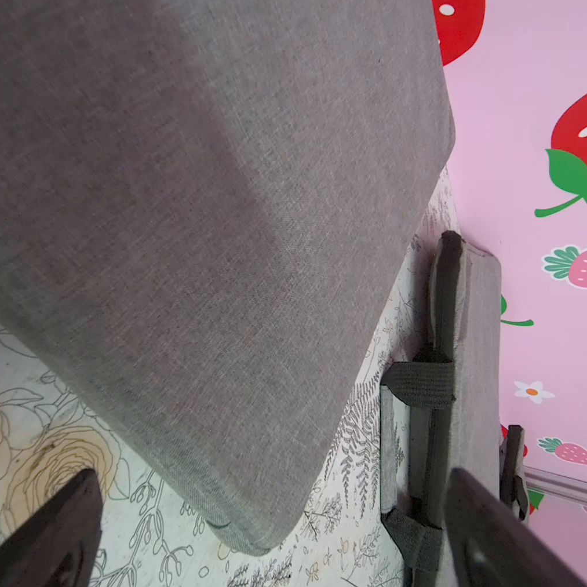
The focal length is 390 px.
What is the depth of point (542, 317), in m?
0.61
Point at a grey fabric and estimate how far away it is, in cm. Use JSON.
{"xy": [130, 100], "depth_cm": 11.3}
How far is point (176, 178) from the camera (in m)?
0.13
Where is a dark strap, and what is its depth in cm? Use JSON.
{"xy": [420, 383], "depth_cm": 33.8}
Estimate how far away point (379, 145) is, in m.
0.24
